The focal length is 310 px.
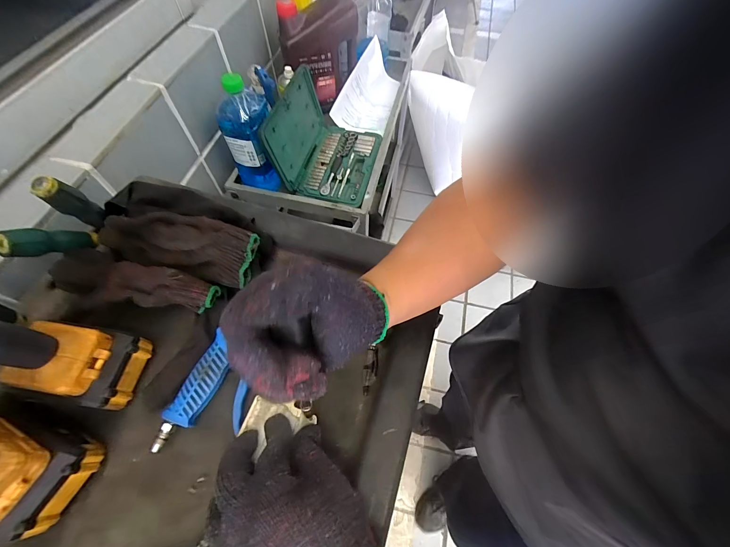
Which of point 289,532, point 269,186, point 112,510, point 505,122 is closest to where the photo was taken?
point 289,532

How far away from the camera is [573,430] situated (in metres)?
0.263

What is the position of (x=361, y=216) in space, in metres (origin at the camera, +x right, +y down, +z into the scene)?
(-0.009, -0.138, 0.761)

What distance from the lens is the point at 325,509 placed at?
234 millimetres

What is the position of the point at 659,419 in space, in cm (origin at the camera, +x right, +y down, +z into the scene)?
(19.4, 9.6, 20.6)

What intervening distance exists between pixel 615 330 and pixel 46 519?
51.3 cm

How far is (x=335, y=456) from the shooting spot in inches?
12.82

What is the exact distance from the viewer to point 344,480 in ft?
0.863

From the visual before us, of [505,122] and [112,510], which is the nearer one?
[112,510]

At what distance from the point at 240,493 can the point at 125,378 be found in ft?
0.619

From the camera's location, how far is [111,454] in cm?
32.9

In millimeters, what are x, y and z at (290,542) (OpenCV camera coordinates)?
(-52, 188, 219)

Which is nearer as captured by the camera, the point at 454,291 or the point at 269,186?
the point at 454,291

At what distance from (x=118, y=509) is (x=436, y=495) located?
3.262 feet

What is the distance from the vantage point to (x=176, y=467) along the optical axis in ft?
1.064

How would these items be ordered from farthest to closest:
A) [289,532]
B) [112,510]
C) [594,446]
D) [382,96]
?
[382,96], [112,510], [594,446], [289,532]

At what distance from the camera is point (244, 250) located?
0.366 metres

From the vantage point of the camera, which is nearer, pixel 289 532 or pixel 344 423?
pixel 289 532

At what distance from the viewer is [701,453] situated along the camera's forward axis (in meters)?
0.183

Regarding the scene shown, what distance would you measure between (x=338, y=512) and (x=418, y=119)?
1484mm

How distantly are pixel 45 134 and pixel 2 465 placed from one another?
2.115 ft

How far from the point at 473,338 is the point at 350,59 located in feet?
3.246

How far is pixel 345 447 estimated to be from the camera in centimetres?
33.1
